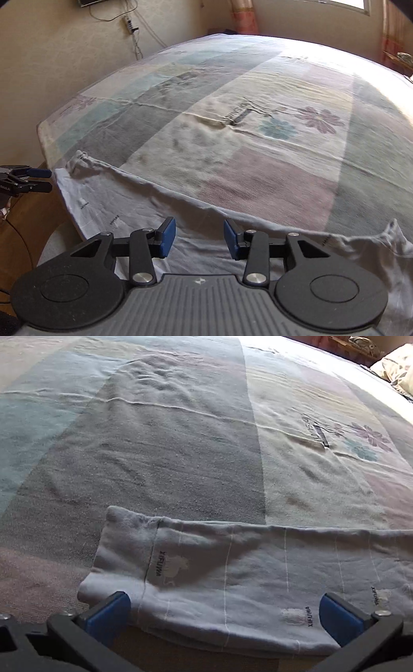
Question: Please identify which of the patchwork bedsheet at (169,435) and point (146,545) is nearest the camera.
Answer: point (146,545)

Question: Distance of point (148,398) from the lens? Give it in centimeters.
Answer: 40.7

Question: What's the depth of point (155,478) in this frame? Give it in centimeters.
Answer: 28.7

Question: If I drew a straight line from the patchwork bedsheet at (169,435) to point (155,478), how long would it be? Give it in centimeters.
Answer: 8.0

